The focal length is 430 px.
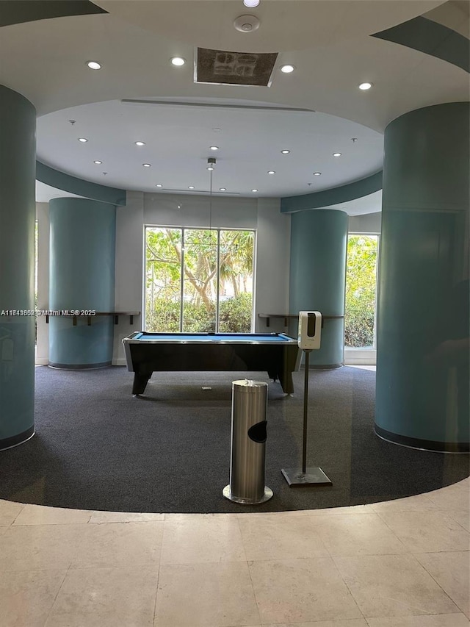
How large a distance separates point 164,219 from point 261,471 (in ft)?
18.5

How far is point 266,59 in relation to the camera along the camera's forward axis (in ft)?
10.1

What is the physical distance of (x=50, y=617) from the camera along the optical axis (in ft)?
6.01

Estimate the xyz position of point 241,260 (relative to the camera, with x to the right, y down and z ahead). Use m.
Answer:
(0.08, -0.58, 4.68)

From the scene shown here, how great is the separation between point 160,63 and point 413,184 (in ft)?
8.20

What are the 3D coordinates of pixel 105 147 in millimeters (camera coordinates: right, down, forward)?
(-1760, -2254, 5801)

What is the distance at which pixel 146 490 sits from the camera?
10.1 ft

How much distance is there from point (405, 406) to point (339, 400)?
0.92m

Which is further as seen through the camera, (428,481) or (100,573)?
(428,481)

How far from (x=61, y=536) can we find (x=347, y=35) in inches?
127

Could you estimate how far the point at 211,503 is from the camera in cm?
290

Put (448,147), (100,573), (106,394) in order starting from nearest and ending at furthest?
(100,573), (448,147), (106,394)

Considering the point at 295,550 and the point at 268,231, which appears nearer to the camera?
the point at 295,550

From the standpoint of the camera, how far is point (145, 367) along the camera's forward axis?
5582 mm

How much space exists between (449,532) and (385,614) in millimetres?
936

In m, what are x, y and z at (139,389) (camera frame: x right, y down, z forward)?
(-1.28, 1.02, 5.73)

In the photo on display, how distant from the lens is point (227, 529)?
8.41 ft

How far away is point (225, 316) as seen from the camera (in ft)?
16.6

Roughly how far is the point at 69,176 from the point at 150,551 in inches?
256

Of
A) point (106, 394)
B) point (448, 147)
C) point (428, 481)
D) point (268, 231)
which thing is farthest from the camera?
point (106, 394)

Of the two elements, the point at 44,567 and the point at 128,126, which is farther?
the point at 128,126

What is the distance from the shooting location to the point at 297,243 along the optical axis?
15.1ft

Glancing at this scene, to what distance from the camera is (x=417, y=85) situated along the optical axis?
3.57 m
